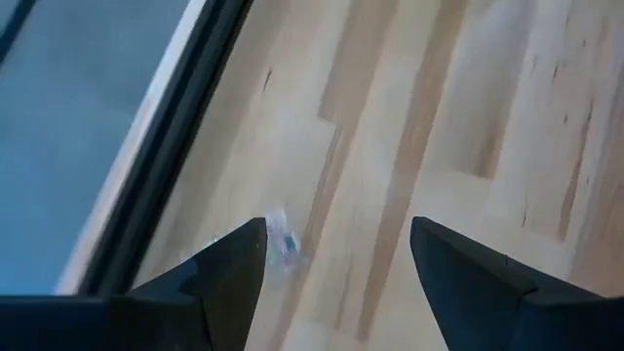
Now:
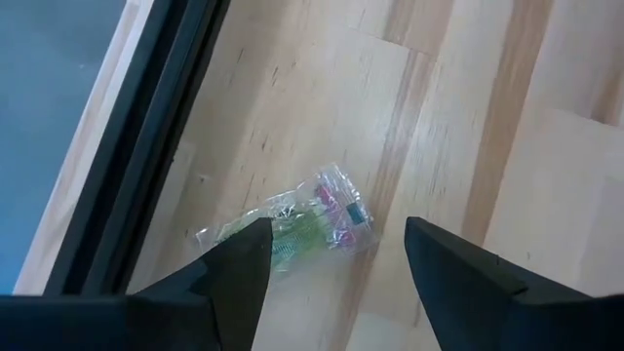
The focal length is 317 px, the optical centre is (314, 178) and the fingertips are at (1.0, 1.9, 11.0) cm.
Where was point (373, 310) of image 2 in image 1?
[305, 315]
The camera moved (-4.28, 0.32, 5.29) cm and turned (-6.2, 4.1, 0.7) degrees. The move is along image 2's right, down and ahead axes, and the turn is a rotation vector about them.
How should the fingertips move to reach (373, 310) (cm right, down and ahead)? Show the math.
Match in image 1: (305, 315)
Lens distortion: small
Without the rotation = (305, 315) rotated by (6.2, -4.1, -0.7) degrees = (284, 277)
Parallax in x = 284 − 373 = -89 px
Pixels from centre = 284 − 314 = -30 px
Depth = (focal length × move right − pixels from centre × move ahead) ÷ parallax = (317 × (-4.28) − (-30) × 5.29) ÷ (-89) = (-1356.76 − (-158.7)) ÷ (-89) = -1198.06 ÷ (-89) = 13.5 cm
Right of the camera = (x − centre x) × depth ÷ focal length = (373 − 314) × 13.5 ÷ 317 = 2.5 cm
Down from the camera = (y − centre y) × depth ÷ focal length = (310 − 178) × 13.5 ÷ 317 = 5.6 cm
Offset = (right, down, depth) − fingertips = (2.5, 5.6, 13.5) − (1.0, 1.9, 11.0) = (1.5, 3.7, 2.5) cm
If I closed now, would that point be between the fingertips? no
